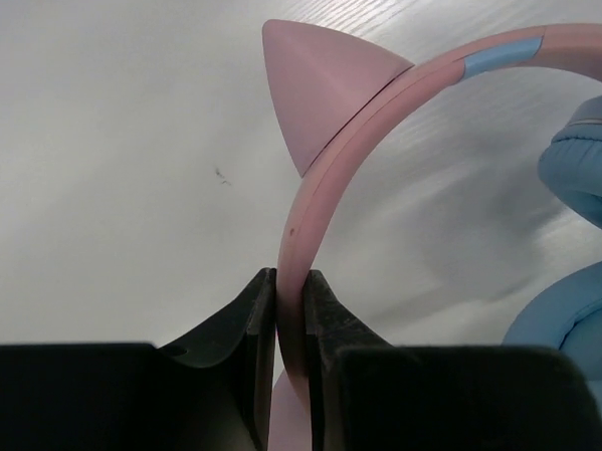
Please report the distance between the lens and the spot at pixel [483, 318].

approx. 235 mm

Estimate the real-world distance between the spot at pixel [483, 318] and the spot at pixel [254, 337].

approx. 196 mm

Can you measure the spot at pixel [576, 442] to the spot at pixel [303, 351]?

approx. 106 mm

I want to know how far the spot at pixel [303, 351] is from the camera.

approx. 130 mm

How much larger is the depth of the spot at pixel [77, 317] than that of the spot at pixel [254, 337]?

approx. 191 mm

I want to know how far the spot at pixel [576, 442] is from the camera.

approx. 28 mm

what depth is the spot at pixel [541, 79] at

approx. 208 mm

